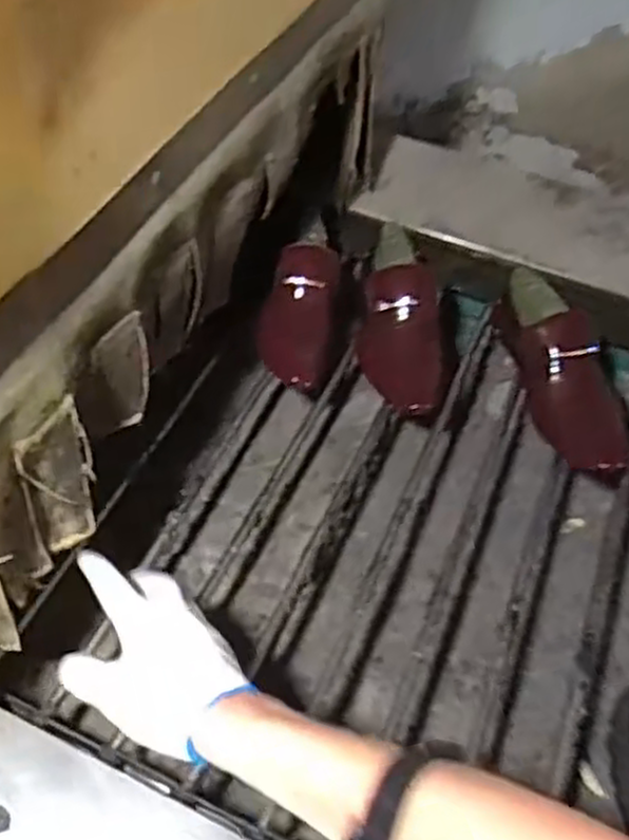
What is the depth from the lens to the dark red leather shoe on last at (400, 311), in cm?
96.7
